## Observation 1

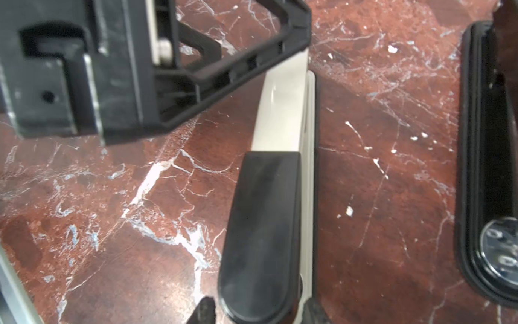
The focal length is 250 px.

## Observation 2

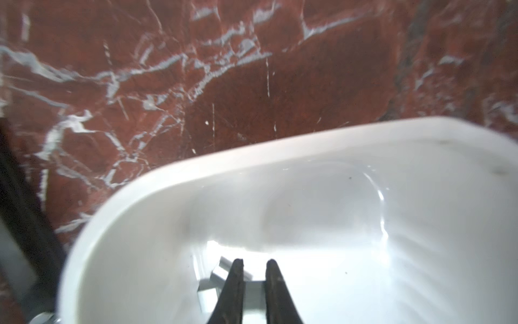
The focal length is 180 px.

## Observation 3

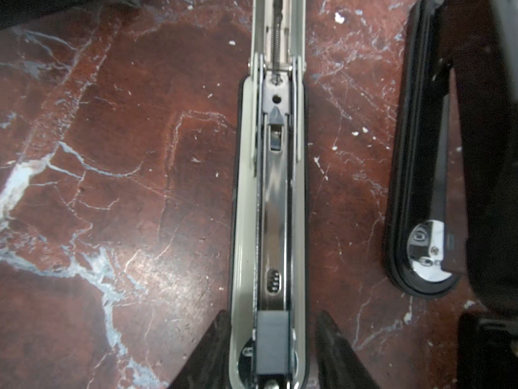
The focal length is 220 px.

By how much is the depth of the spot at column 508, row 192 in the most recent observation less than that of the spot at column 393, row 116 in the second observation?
5.1 cm.
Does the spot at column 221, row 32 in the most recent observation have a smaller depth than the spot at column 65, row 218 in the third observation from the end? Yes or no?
Yes.
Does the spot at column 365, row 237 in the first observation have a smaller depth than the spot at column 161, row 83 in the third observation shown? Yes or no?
No.
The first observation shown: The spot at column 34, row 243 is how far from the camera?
Around 19.3 cm.
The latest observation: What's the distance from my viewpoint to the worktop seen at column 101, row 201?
Around 11.8 cm.
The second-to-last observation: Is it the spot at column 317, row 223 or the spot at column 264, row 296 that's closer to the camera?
The spot at column 264, row 296.
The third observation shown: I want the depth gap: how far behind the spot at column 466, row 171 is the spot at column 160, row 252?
Around 3.4 cm.
